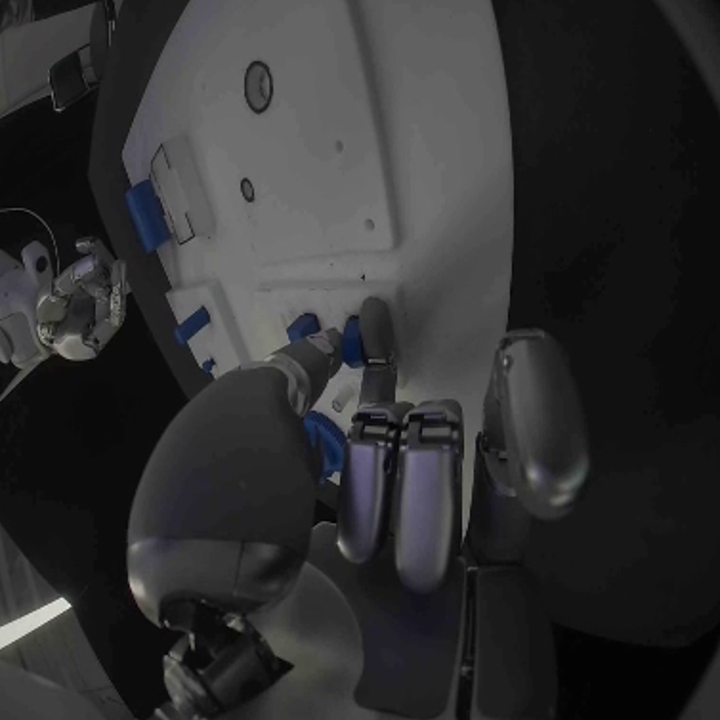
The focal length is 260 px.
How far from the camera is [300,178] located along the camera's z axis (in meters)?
0.113

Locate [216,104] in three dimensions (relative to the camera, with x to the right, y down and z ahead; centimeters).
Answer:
(-8.1, -12.5, 11.0)

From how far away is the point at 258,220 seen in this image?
0.466 ft

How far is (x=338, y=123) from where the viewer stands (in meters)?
0.091

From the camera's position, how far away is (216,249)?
0.195 metres

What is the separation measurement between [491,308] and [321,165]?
0.092 m

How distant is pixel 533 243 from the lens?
88mm

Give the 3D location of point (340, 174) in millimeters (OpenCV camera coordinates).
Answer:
(-7, -66, 103)

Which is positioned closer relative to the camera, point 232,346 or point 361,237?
point 361,237

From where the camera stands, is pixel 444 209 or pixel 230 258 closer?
pixel 444 209

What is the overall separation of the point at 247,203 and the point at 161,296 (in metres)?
0.348

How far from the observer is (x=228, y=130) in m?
0.118

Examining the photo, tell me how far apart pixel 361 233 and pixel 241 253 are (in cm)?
11.5

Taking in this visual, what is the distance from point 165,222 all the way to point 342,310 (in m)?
0.222

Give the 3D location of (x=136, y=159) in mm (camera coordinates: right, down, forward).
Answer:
(-247, -191, 189)

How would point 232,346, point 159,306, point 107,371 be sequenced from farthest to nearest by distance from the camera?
point 107,371
point 159,306
point 232,346

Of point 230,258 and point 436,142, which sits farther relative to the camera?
point 230,258

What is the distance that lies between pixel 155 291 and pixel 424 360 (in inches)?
18.41

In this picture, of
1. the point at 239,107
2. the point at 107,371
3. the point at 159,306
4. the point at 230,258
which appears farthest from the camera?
the point at 107,371

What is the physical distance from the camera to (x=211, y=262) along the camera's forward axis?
21.0 cm

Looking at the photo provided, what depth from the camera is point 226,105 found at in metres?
0.109

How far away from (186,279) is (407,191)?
0.276 meters

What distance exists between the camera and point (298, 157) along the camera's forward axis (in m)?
0.108
